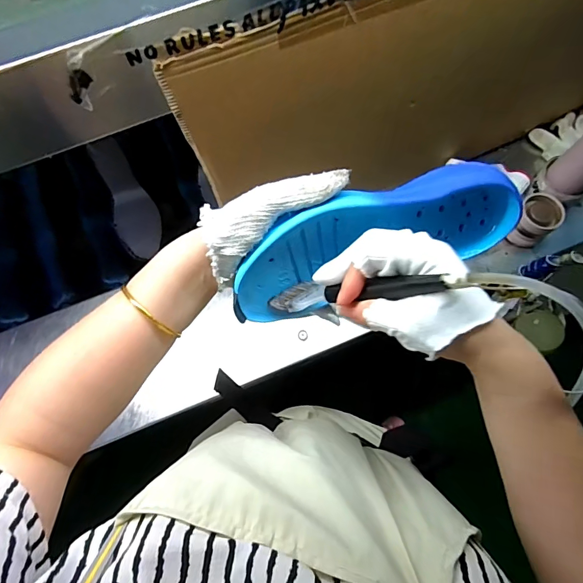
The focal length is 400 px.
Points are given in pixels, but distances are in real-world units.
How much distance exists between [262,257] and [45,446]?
0.669 ft

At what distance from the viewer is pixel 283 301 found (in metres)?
0.34

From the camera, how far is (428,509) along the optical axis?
0.864 ft

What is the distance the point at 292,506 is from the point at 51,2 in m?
0.41

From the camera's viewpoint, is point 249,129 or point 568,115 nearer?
point 249,129

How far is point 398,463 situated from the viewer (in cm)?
34.0

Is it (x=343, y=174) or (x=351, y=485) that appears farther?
(x=343, y=174)

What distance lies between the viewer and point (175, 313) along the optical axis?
12.57 inches

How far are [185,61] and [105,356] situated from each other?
0.26 m

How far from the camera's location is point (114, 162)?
28.56 inches

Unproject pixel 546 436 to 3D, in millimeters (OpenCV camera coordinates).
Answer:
(161, 91, 252)

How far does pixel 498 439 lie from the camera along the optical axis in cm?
28.2

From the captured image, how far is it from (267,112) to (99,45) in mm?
186

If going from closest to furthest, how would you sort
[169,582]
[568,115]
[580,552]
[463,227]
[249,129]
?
[169,582]
[580,552]
[463,227]
[249,129]
[568,115]

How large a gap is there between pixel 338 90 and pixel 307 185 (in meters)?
0.21

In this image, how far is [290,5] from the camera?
1.120 ft

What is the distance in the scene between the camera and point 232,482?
0.815 feet

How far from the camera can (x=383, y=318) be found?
0.869ft

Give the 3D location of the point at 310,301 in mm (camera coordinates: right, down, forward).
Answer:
(16, 8, 325)

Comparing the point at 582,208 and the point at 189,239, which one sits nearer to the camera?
the point at 189,239

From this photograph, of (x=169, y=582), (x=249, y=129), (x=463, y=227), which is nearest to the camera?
(x=169, y=582)

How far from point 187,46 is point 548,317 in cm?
69.2

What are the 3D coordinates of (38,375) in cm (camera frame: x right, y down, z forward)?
(-18.2, 6.0, 29.0)
